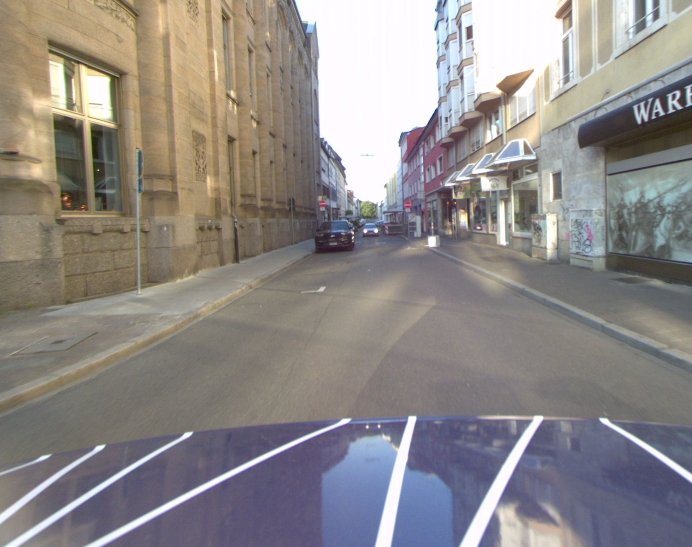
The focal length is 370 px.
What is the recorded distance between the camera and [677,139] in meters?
6.60

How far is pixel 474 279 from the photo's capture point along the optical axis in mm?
10239

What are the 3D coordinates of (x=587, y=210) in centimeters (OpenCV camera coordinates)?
(647, -164, 888)

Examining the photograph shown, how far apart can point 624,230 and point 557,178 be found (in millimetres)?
3583

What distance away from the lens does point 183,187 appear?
11.5m

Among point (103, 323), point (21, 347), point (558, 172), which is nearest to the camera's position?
point (21, 347)

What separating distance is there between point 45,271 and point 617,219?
11.9 meters

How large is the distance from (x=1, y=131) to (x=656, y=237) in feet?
40.9

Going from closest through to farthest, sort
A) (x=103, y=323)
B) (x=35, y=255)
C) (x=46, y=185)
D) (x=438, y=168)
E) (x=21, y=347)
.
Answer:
(x=21, y=347)
(x=103, y=323)
(x=35, y=255)
(x=46, y=185)
(x=438, y=168)

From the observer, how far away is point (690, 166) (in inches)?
219

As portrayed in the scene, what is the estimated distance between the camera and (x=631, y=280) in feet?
24.8

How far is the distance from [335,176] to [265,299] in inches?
2312

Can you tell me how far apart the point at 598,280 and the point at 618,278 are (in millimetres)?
535

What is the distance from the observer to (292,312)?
758cm

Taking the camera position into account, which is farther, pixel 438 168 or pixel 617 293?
pixel 438 168

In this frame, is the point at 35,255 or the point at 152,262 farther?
the point at 152,262

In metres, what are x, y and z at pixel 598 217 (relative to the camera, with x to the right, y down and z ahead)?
(6.23, -1.33, 8.12)

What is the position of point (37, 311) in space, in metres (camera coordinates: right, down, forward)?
(-5.50, 0.62, 8.16)

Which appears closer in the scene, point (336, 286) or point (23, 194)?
point (23, 194)

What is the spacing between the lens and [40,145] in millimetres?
8438

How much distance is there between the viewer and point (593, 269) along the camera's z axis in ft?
27.4

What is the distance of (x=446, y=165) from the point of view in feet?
87.0

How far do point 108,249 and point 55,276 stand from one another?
1536mm
